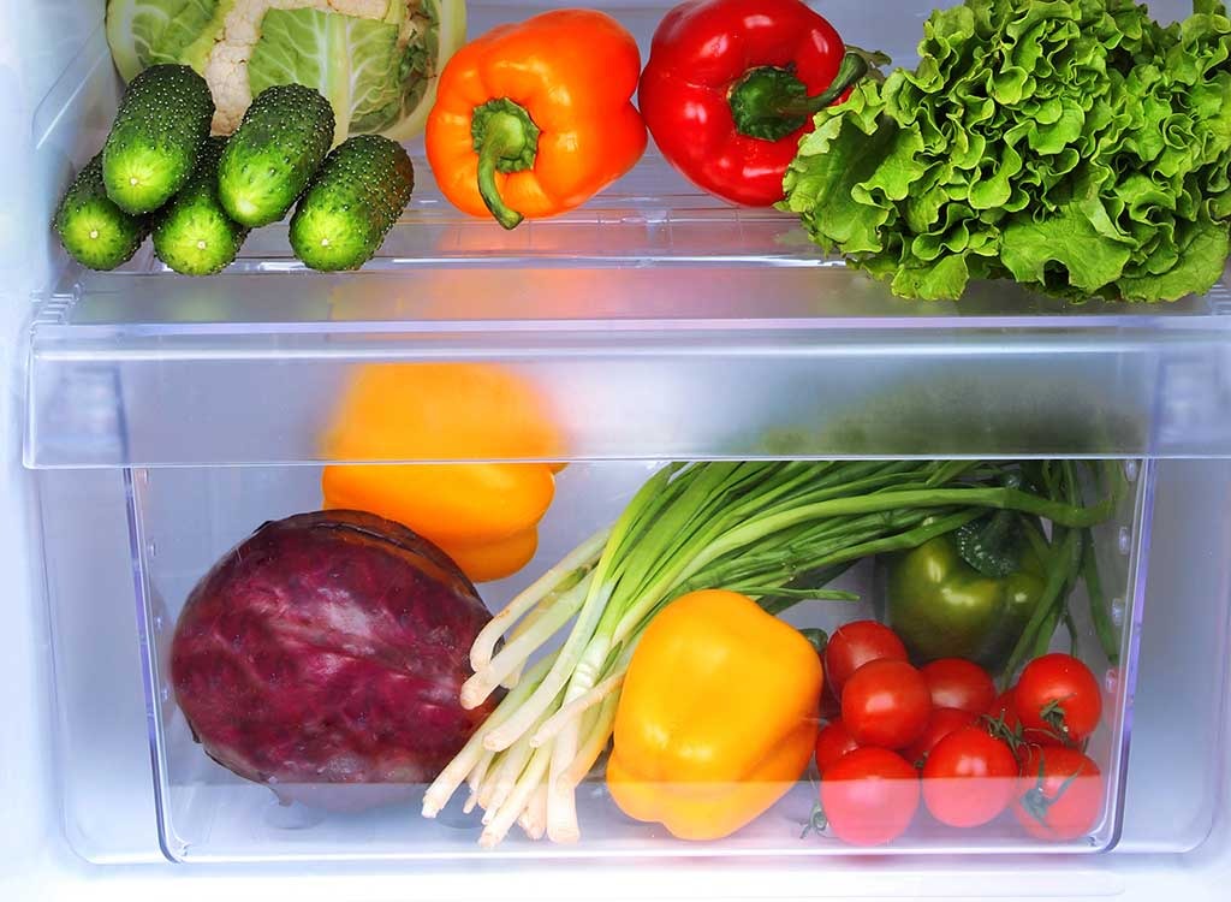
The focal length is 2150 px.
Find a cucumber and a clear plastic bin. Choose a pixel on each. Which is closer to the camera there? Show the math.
Cucumber: at (156, 137), depth ≈ 80.5 cm
Clear plastic bin: at (605, 831), depth ≈ 88.8 cm
Depths: 80.5 < 88.8
Closer: cucumber
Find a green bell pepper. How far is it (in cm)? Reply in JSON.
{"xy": [967, 592], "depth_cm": 89.8}
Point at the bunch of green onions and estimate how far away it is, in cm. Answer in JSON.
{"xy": [679, 559], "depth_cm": 90.2}
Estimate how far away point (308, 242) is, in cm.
82.0
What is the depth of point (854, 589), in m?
0.910
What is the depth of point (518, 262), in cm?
86.5
